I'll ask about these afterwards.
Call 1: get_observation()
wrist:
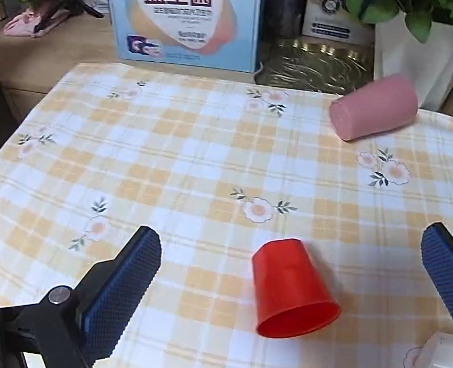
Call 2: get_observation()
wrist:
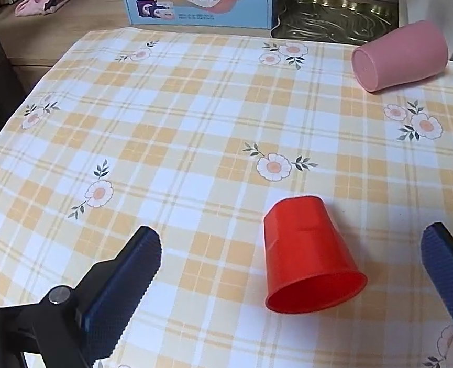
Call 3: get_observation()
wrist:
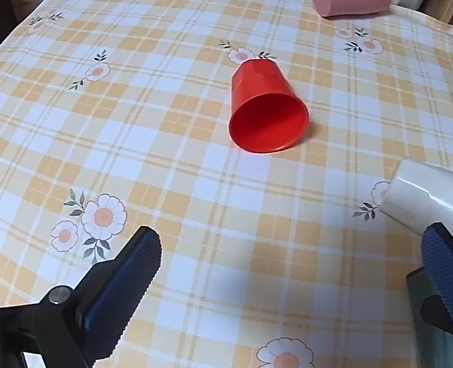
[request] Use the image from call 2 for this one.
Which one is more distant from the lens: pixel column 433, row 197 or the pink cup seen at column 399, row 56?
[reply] the pink cup seen at column 399, row 56
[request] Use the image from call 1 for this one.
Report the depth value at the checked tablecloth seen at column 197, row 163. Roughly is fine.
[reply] 15 inches
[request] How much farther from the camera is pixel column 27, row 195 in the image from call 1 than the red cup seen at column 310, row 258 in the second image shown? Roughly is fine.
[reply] 6 inches
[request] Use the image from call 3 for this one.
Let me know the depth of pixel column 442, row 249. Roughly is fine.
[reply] 3 inches
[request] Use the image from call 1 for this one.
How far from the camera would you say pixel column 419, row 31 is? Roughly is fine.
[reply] 11 inches
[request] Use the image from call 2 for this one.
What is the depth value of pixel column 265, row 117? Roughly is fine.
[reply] 13 inches
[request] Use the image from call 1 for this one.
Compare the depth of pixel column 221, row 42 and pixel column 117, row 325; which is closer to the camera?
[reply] pixel column 117, row 325
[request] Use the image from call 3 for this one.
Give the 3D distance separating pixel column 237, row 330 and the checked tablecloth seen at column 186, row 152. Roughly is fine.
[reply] 6 inches
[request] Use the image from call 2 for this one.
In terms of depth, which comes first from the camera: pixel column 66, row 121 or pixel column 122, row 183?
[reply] pixel column 122, row 183
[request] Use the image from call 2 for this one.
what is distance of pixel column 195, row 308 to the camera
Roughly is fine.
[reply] 9 inches
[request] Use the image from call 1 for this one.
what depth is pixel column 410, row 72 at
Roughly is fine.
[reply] 15 inches
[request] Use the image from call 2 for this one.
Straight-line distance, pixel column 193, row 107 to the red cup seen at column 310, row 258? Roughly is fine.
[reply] 9 inches
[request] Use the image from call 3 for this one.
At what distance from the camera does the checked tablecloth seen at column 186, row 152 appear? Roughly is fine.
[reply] 11 inches
